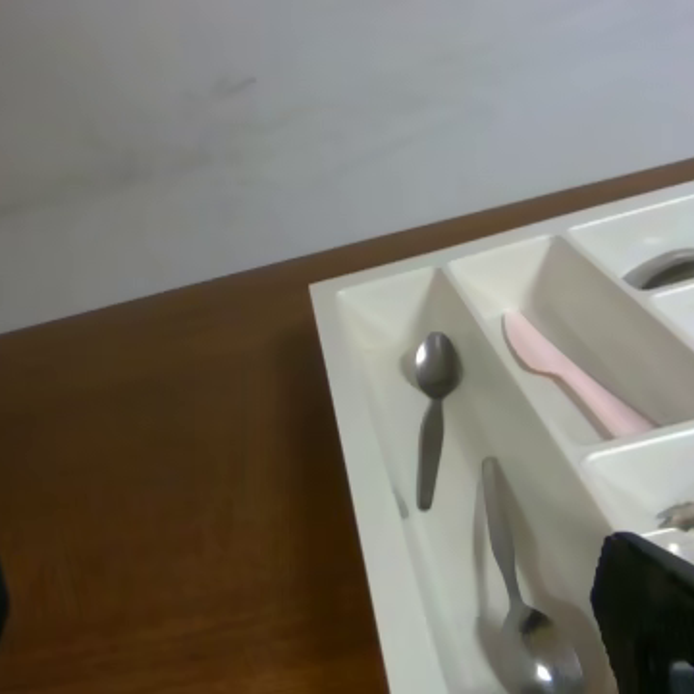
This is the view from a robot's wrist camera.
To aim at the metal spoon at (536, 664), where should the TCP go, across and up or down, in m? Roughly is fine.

right: 0.09 / down: 0.14

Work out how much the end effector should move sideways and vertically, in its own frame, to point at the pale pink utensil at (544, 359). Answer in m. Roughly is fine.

right: 0.15 / down: 0.10

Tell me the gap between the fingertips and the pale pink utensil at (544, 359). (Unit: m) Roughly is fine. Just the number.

0.32

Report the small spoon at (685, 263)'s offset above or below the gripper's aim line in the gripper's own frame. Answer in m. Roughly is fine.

down: 0.06

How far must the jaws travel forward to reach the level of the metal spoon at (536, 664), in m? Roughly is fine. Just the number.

0.09

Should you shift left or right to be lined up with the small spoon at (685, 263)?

right

